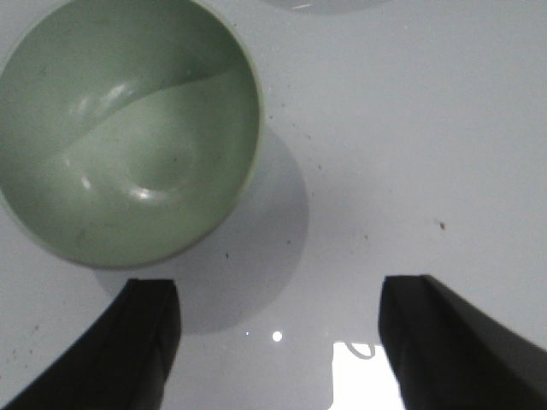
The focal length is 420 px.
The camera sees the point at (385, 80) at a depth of 25.4 centimetres.
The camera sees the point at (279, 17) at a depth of 26.4 centimetres.
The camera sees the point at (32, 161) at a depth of 23.2 centimetres.
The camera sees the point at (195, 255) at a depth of 24.8 centimetres.
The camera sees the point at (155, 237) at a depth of 23.4 centimetres.
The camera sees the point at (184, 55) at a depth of 24.7 centimetres.
